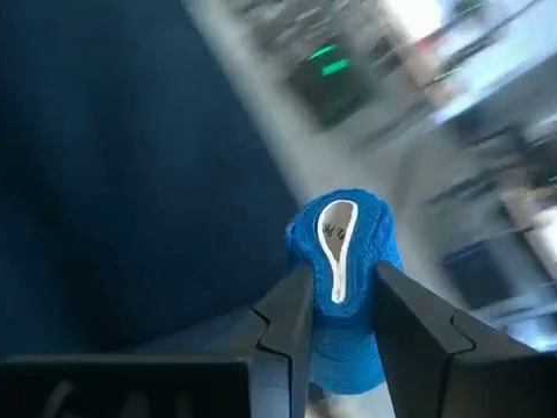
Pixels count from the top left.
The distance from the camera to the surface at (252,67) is 98.0 inches.
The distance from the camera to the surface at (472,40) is 108.5 inches.
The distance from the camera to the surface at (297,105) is 106.0 inches.
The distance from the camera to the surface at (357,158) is 119.6 inches.
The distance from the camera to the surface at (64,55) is 11.4 inches.
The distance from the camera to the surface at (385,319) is 3.4 inches.
